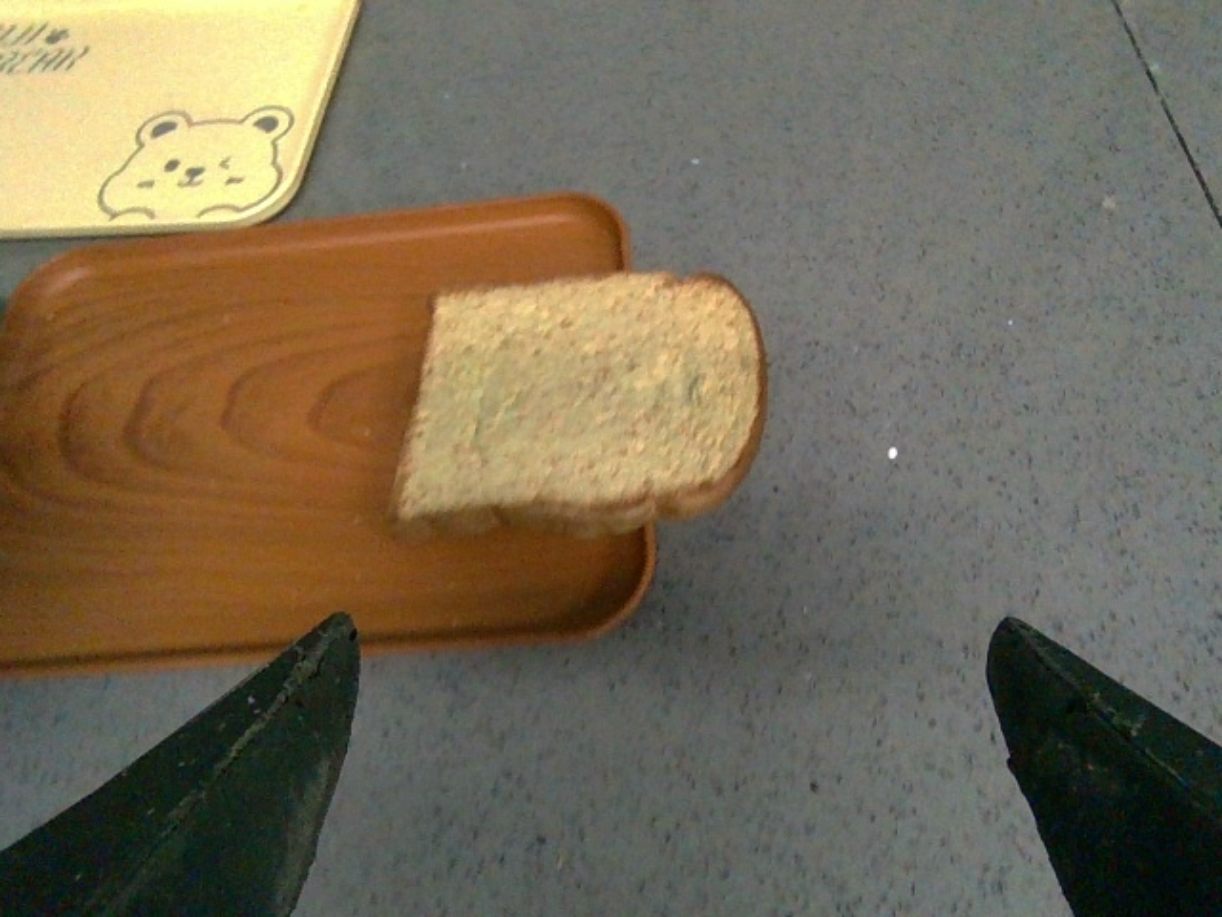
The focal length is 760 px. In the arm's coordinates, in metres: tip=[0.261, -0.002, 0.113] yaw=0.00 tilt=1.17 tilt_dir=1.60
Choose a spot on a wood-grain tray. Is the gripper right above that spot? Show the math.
Wood-grain tray: at (210, 390)
Where the gripper would land: (668, 867)
Error right in the picture ≈ -0.204 m
Error up in the picture ≈ 0.195 m
Picture right, in the arm's axes = (cos(yaw), sin(yaw)) = (cos(0.00), sin(0.00)) = (1.000, 0.000)
Picture up, in the arm's axes = (-sin(yaw), cos(yaw)) = (0.000, 1.000)
Move = error right × picture right + error up × picture up = -0.204 × (1.000, 0.000) + 0.195 × (0.000, 1.000) = (-0.204, 0.195) m
Goal = tip + move = (0.261, -0.002) + (-0.204, 0.195) = (0.057, 0.193) m
Distance to move = √((-0.204)² + 0.195²) = 0.282 m
Lined up (within 0.02 m)? 0.282 ≥ 0.02, so no
